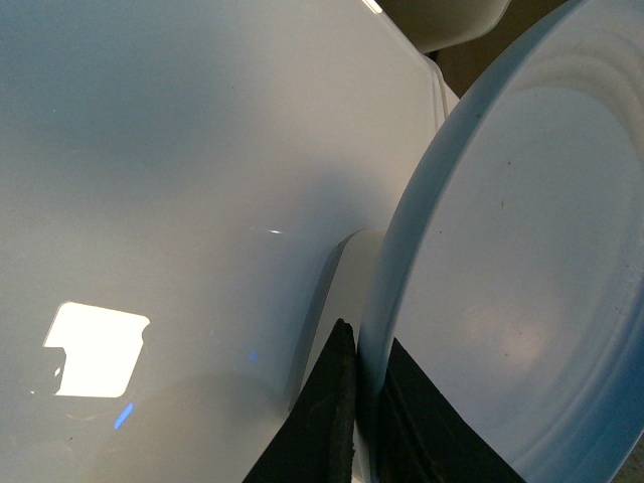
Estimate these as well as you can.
Prompt: What's the z-distance of point (493, 95) from the camera? I need it in inches.
Response: 3.2 inches

Prompt: Where in the image can you see the plate?
Response: (513, 292)

Prompt: Distance of point (447, 296) from the lens? I need it in inches.
Response: 4.8 inches

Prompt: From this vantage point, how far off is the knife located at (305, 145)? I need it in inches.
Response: not in view

